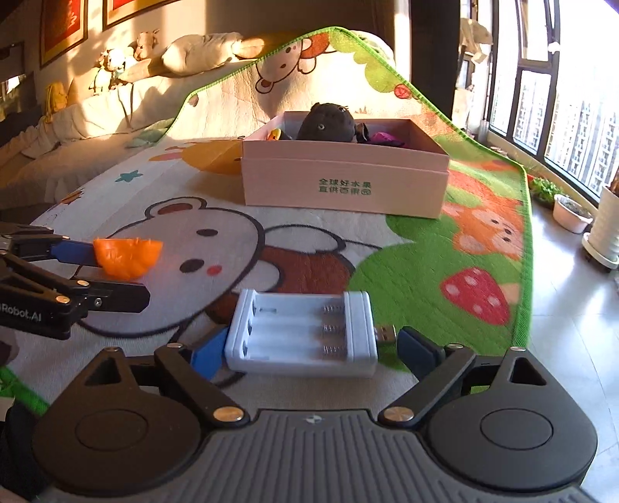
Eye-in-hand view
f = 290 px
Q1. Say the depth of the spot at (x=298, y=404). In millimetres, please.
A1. 129

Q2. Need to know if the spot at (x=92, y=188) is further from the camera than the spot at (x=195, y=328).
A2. yes

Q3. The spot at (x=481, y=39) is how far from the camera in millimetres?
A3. 1052

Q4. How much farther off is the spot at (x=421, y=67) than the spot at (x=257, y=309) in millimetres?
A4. 802

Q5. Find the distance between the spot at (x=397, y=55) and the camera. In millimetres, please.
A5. 794

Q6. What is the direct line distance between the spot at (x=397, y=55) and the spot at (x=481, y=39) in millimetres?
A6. 875

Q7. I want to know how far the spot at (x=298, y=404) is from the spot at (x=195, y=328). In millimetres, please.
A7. 80

